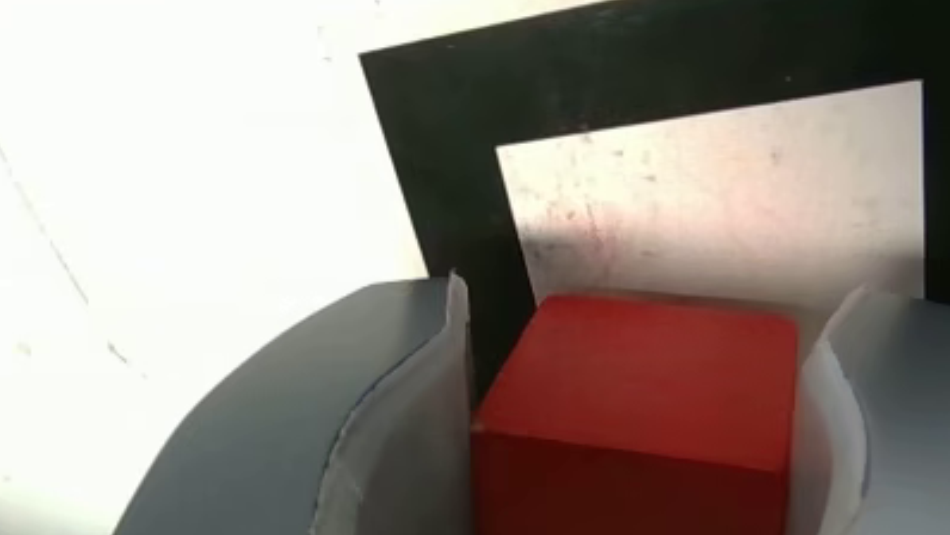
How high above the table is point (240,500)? 8.4 centimetres.
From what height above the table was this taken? 13.7 centimetres.
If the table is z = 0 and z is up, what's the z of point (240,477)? 8.1 centimetres.
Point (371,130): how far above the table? 0.0 centimetres.
